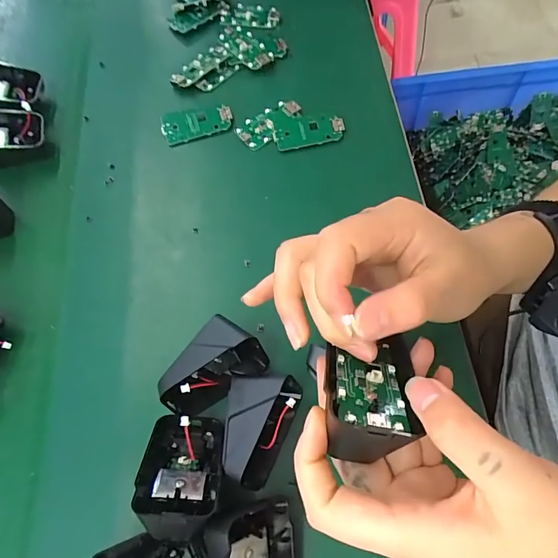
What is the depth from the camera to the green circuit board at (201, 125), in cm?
38.2
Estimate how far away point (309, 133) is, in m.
0.379
